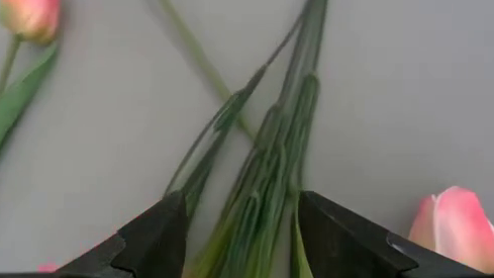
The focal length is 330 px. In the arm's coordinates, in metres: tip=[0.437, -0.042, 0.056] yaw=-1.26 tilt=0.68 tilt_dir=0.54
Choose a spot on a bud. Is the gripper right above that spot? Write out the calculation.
Bud: at (457, 229)
Going straight down, the gripper lands at: (252, 222)
Gap right in the picture ≈ 0.078 m
Gap up in the picture ≈ -0.006 m
Picture right, in the arm's axes = (cos(yaw), sin(yaw)) = (cos(-1.26), sin(-1.26)) = (0.306, -0.952)
Picture up, in the arm's axes = (-sin(yaw), cos(yaw)) = (0.952, 0.306)
Move = gap right * picture right + gap up * picture up = 0.078 * (0.306, -0.952) + (-0.006) * (0.952, 0.306) = (0.018, -0.076) m
New position = tip + move = (0.437, -0.042) + (0.018, -0.076) = (0.455, -0.118) m
Distance to move = sqrt(0.018^2 + (-0.076)^2) = 0.078 m
Lined up (within 0.02 m)? 0.078 >= 0.02, so no
